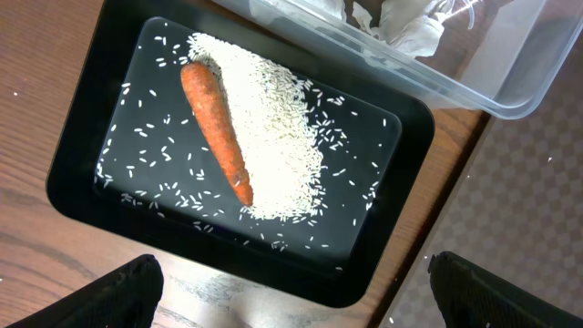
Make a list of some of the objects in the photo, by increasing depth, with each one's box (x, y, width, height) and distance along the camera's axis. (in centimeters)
clear plastic container: [213, 0, 370, 119], 21.8 cm
white crumpled tissue: [353, 0, 100, 58], 22.6 cm
orange carrot: [181, 62, 72, 144], 23.6 cm
black tray: [47, 0, 388, 307], 25.7 cm
white rice: [189, 34, 134, 186], 26.6 cm

